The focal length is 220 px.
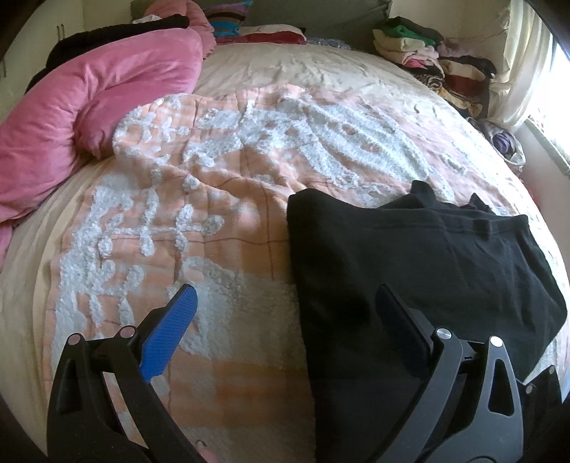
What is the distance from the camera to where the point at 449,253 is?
0.534 ft

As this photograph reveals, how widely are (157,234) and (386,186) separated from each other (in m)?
0.24

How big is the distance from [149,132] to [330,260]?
0.974 feet

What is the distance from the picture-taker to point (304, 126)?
0.954ft

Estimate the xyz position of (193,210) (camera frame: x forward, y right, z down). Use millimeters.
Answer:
(179, -79, -14)

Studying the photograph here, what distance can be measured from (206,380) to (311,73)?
0.71 metres

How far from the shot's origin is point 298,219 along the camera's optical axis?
0.14 metres

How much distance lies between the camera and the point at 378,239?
0.15 meters

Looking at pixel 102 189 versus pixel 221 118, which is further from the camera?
pixel 221 118

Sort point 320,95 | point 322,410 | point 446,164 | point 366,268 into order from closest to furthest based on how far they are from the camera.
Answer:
point 322,410, point 366,268, point 446,164, point 320,95

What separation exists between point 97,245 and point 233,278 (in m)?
0.14

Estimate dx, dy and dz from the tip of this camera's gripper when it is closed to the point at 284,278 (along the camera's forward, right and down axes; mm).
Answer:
(21, 0, 1)

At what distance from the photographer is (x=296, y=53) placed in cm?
78.9

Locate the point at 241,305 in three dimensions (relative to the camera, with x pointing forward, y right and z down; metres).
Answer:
(0.139, -0.029, 0.053)

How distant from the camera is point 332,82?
49.0 centimetres

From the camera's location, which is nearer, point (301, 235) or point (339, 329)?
point (339, 329)

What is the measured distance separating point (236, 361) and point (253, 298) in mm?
45

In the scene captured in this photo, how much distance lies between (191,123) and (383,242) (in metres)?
0.31

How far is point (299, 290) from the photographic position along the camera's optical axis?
12.6 cm

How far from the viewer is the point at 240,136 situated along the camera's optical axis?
265 millimetres

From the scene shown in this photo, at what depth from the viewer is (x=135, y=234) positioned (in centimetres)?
16.1

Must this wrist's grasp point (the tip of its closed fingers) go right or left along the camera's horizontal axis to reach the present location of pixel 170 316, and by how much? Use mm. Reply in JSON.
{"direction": "left", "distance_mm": 50}

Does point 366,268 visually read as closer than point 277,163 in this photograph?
Yes

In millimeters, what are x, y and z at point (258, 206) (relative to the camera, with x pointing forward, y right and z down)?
(181, -21, -17)

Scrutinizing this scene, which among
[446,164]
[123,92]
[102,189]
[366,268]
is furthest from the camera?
[446,164]

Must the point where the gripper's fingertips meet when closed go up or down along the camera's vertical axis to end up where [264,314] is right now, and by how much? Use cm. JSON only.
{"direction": "down", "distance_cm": 2.3}

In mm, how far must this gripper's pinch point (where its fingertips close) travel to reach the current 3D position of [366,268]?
54
